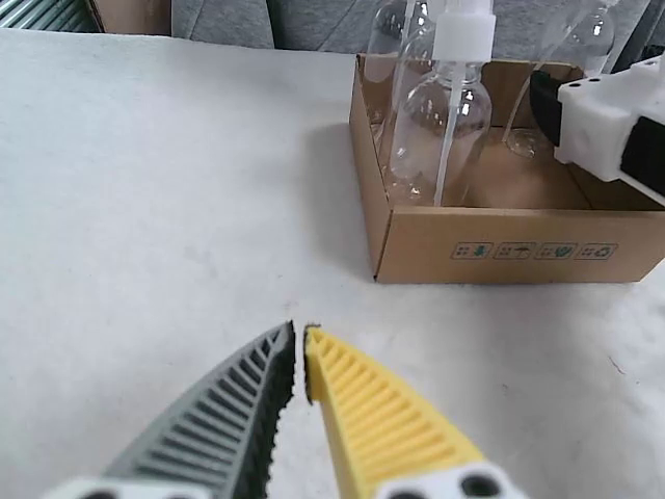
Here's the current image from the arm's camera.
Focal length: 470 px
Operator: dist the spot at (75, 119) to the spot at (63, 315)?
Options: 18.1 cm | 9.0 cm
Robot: 18.1 cm
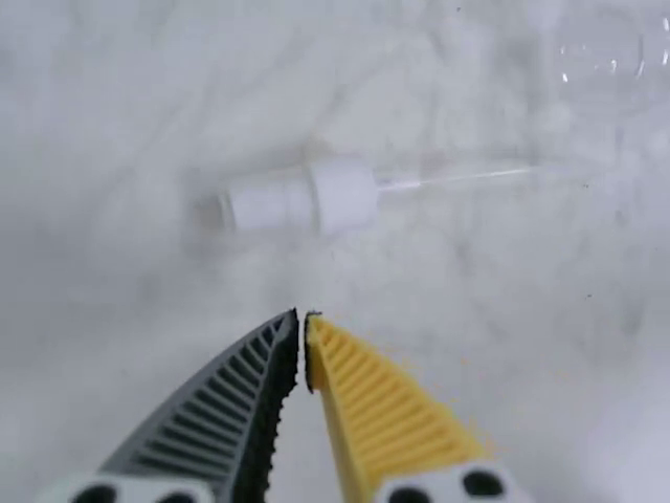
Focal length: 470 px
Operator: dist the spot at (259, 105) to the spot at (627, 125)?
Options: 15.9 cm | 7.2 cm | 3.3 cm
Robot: 15.9 cm
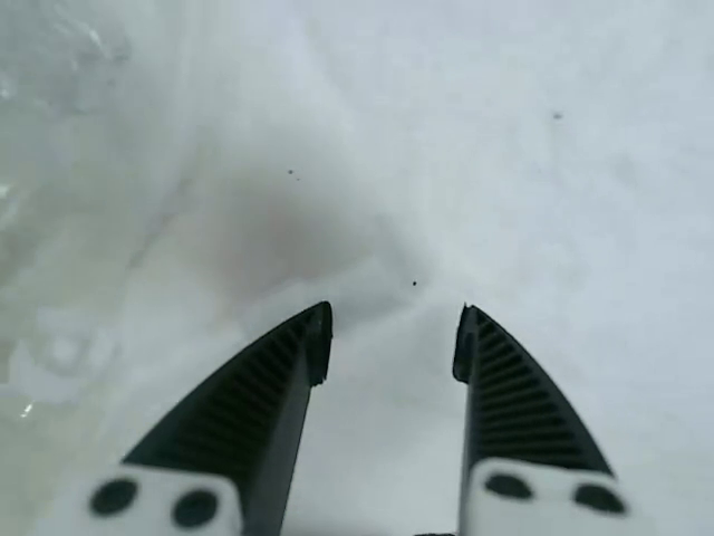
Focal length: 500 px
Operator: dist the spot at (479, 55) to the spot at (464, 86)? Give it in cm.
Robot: 0.7 cm
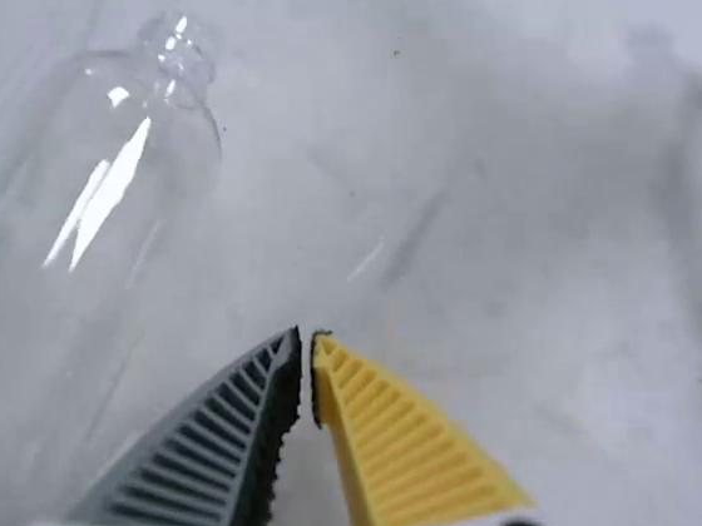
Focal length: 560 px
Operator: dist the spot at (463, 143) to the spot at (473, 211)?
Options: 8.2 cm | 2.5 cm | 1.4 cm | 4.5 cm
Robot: 2.5 cm
